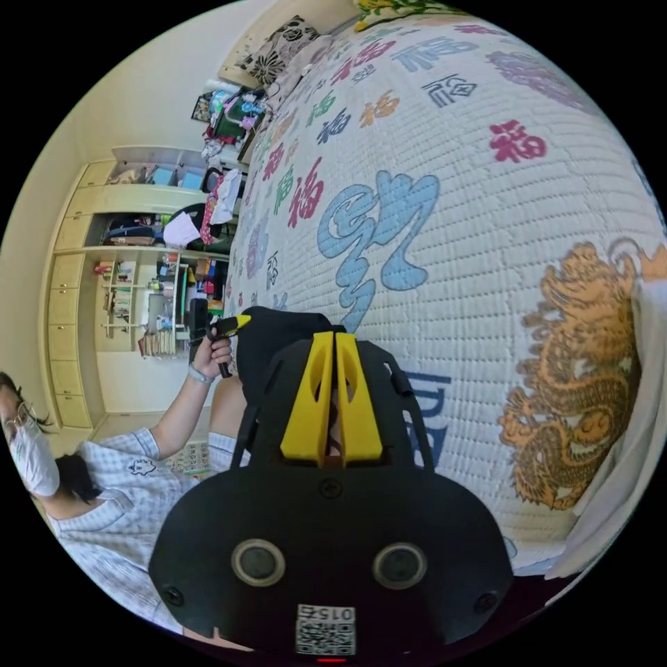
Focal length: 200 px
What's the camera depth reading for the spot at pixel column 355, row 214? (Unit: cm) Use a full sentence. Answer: The distance from the camera to the spot at pixel column 355, row 214 comes out to 18.5 cm.
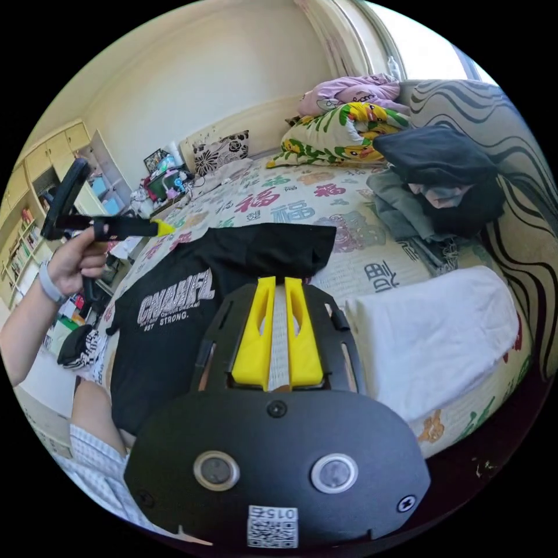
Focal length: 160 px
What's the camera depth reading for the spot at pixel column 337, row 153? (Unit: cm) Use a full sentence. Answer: The distance from the camera to the spot at pixel column 337, row 153 comes out to 64.8 cm.
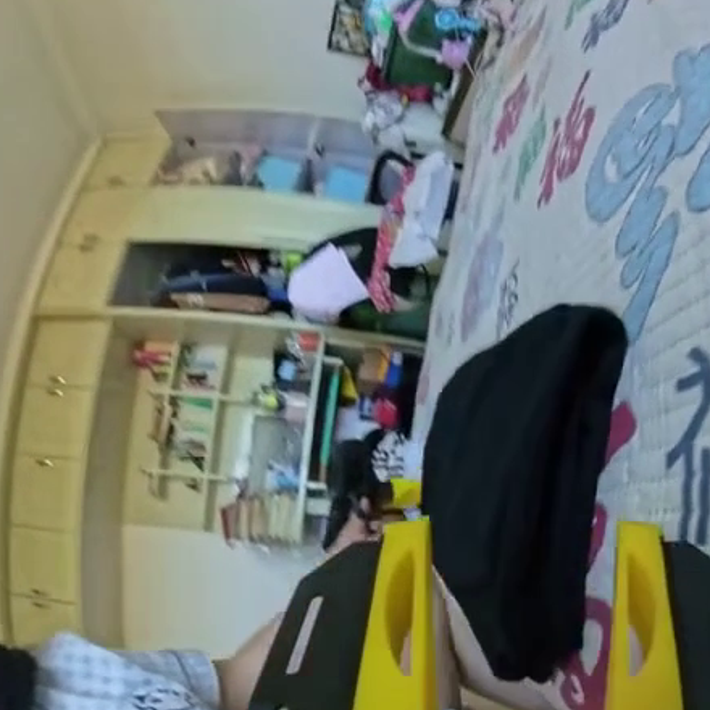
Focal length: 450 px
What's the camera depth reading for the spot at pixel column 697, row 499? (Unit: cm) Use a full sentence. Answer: The distance from the camera to the spot at pixel column 697, row 499 comes out to 11.8 cm.
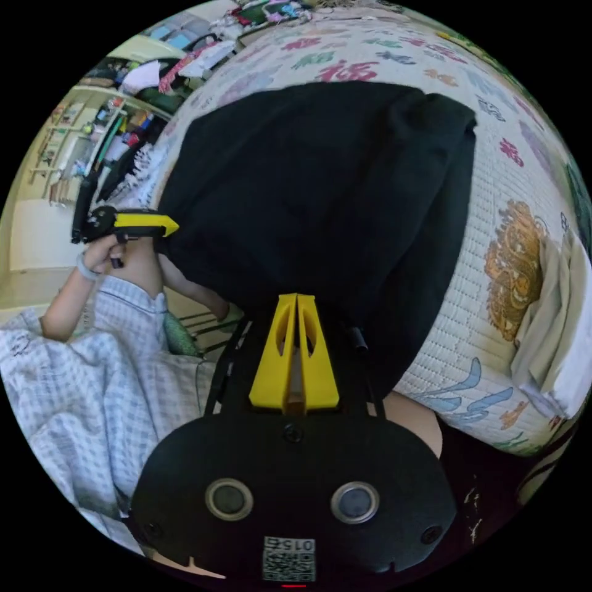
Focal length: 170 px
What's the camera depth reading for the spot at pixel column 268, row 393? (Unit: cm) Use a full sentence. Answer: The distance from the camera to the spot at pixel column 268, row 393 comes out to 6.1 cm.
